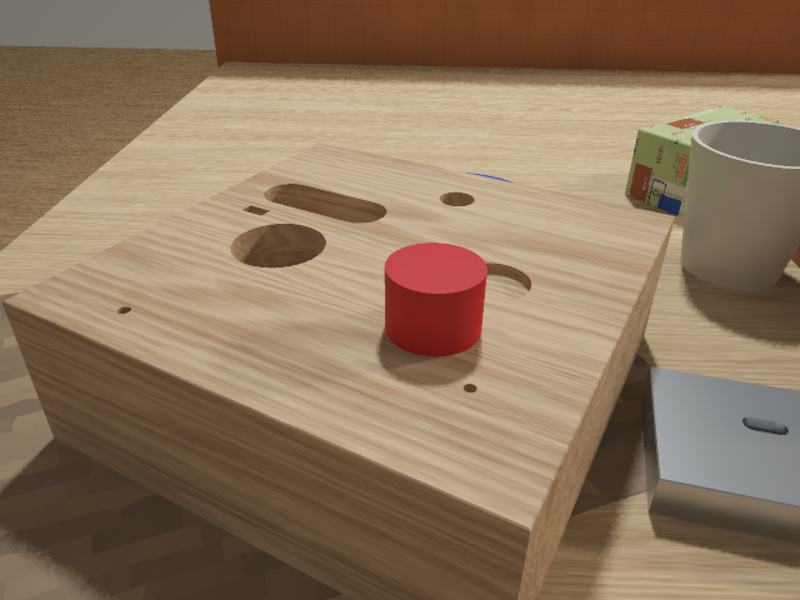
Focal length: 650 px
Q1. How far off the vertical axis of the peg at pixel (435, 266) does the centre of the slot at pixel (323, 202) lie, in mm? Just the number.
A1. 116

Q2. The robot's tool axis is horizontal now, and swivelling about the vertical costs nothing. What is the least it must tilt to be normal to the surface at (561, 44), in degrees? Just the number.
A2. 0

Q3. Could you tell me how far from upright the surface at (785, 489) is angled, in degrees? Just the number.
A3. 90

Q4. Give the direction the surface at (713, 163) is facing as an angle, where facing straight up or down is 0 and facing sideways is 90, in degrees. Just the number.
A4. 81

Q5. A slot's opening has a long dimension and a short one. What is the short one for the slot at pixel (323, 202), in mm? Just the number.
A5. 25

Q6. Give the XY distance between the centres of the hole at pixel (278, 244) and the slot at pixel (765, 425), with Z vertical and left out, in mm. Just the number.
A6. 208

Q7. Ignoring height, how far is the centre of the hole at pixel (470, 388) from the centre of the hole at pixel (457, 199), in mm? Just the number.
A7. 144

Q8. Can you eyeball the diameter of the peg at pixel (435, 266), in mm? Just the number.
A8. 34

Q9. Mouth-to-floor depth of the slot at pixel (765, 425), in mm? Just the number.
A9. 5

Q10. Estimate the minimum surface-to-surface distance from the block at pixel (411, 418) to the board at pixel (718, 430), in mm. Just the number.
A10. 9

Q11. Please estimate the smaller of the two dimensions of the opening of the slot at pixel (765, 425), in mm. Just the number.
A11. 8

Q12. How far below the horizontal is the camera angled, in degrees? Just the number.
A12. 33

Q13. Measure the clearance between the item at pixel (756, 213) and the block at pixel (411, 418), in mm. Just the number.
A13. 68

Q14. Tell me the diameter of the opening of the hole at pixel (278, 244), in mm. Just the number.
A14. 41

